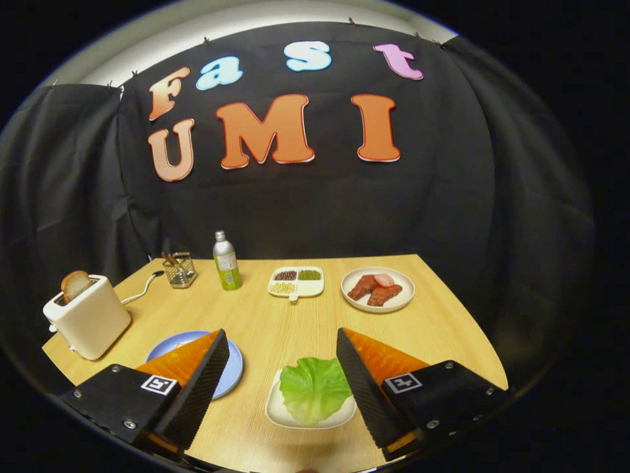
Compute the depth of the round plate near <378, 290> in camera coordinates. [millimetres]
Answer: around 558 millimetres
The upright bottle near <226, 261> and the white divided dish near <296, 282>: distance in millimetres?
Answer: around 221 millimetres
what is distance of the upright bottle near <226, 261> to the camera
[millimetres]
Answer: around 578 millimetres
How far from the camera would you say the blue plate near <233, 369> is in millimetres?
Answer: around 307 millimetres
